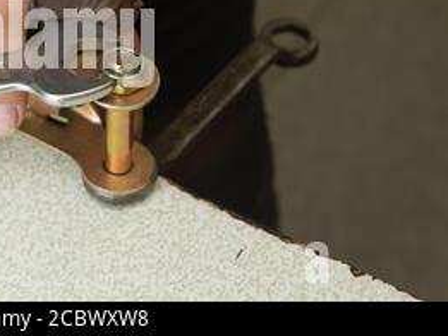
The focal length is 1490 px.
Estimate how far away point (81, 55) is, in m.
0.677
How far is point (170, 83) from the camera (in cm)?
89.7
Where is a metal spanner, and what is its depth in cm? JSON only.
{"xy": [14, 83], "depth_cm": 66.3}
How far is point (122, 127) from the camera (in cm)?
68.6
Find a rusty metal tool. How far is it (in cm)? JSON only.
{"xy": [236, 81], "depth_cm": 82.1}
